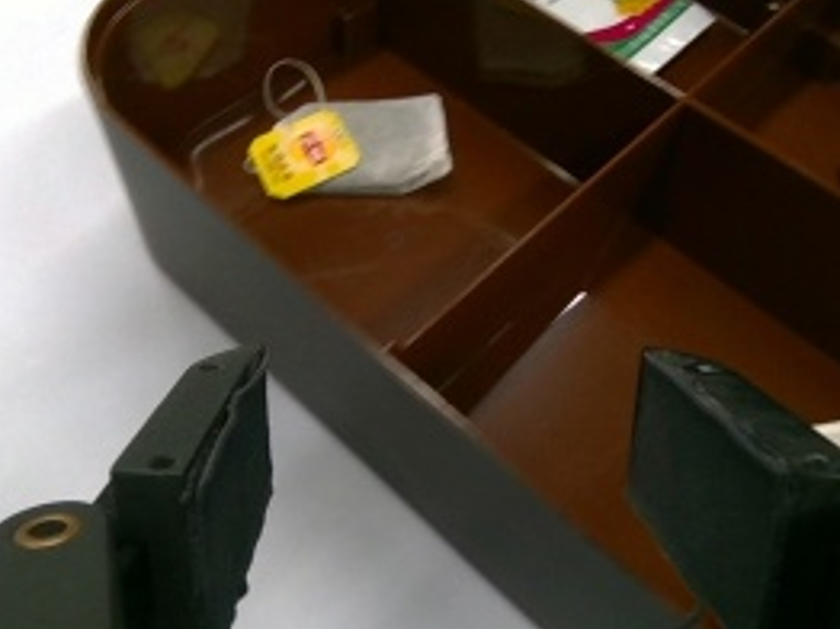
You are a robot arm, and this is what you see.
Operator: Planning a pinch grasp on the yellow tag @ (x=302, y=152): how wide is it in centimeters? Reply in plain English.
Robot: Somewhere near 3.2 cm.
